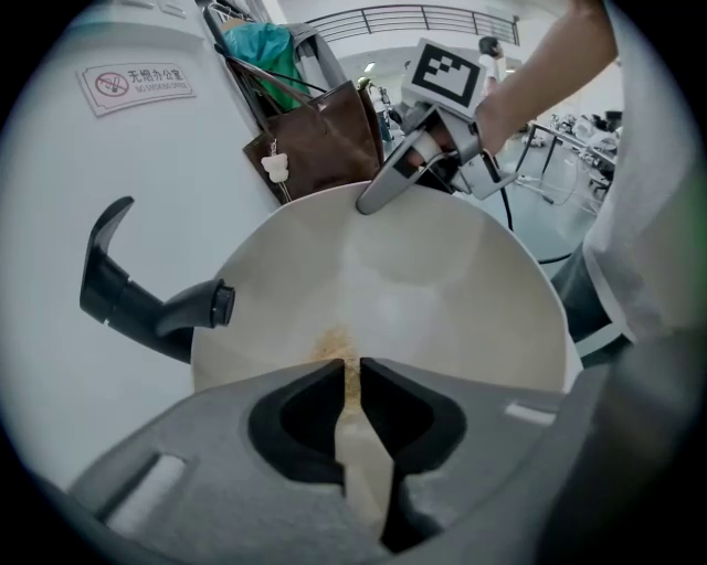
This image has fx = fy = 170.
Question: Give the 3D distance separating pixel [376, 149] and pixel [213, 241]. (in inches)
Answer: Looks like 16.5 inches.

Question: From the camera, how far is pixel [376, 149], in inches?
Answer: Roughly 14.1 inches from the viewpoint.

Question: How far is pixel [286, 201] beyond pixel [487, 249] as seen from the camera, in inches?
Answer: 12.0 inches.

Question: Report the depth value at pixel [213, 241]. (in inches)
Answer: Roughly 9.5 inches.

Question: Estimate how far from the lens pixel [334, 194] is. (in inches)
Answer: 7.1 inches or so.

